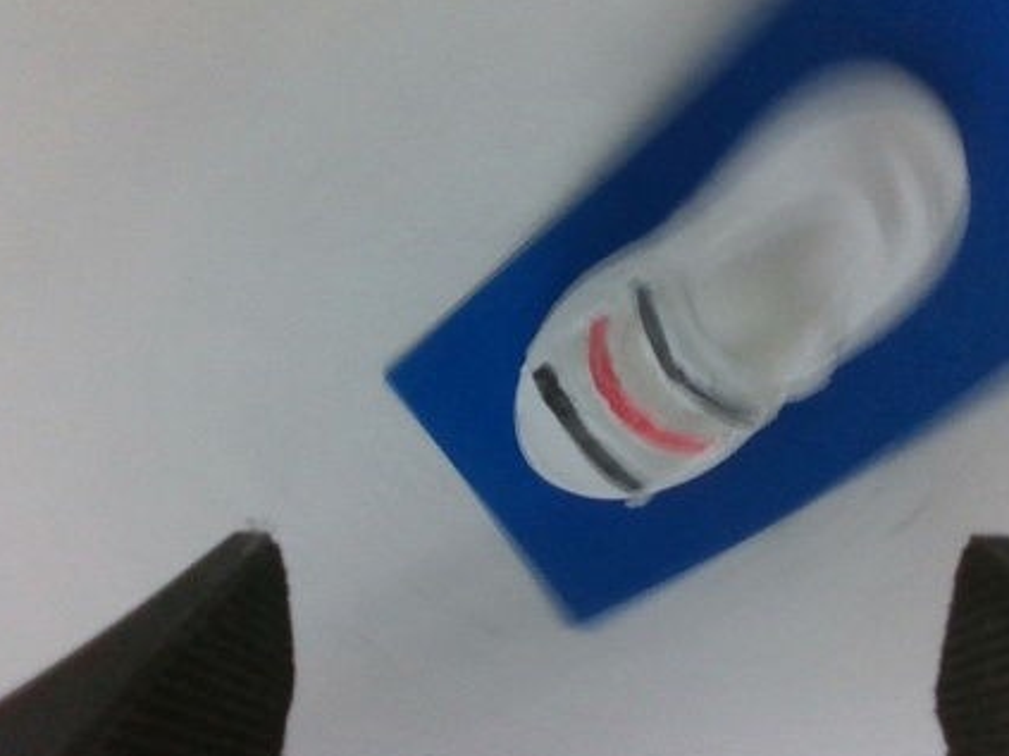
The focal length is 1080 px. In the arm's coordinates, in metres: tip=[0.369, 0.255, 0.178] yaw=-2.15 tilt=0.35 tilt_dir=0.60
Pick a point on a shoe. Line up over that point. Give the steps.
Shoe: pixel (745, 306)
Going straight down, the gripper lands at: (763, 378)
Offset right in the image ≈ -0.004 m
Offset up in the image ≈ 0.015 m
Image right, in the arm's axes = (cos(yaw), sin(yaw)) = (cos(-2.15), sin(-2.15)) = (-0.547, -0.837)
Image up, in the arm's axes = (-sin(yaw), cos(yaw)) = (0.837, -0.547)
Move = offset right × image right + offset up × image up = -0.004 × (-0.547, -0.837) + 0.015 × (0.837, -0.547) = (0.015, -0.005) m
New position = tip + move = (0.369, 0.255) + (0.015, -0.005) = (0.384, 0.250) m
Length of the move = √(0.015² + (-0.005)²) = 0.016 m
Lined up before the move (within 0.02 m)? 0.016 < 0.02, so yes
